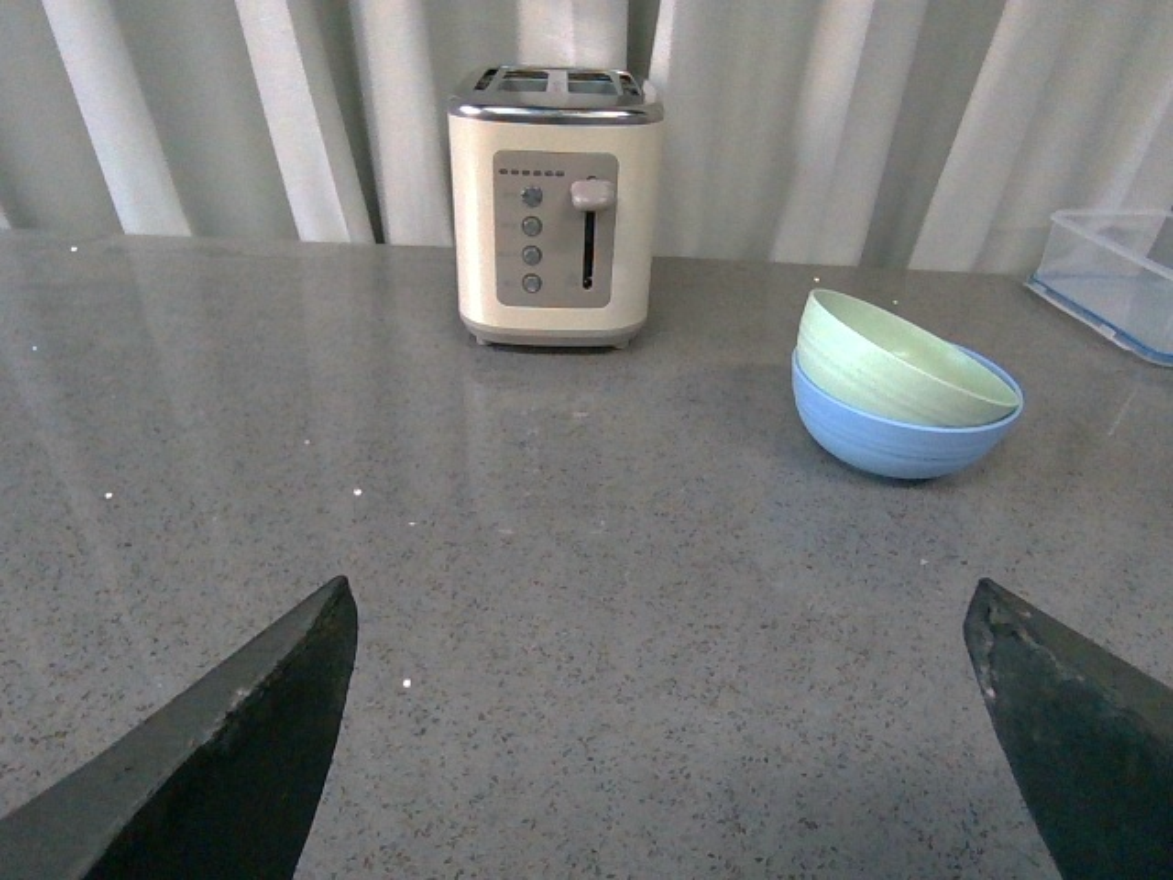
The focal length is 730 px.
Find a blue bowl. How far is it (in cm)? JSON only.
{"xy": [886, 448], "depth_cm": 41.3}
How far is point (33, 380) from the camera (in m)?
0.514
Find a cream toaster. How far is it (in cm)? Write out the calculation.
Position in the image: (556, 145)
Endpoints: (455, 206), (655, 206)
Size in the image = 655 − 455 = 200 px
Physical size ≈ 14.2 cm
Depth = focal length × physical size / size in the image = 730 × 14.2 / 200 = 51.8 cm
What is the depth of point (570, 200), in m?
0.505
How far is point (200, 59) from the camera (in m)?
0.705
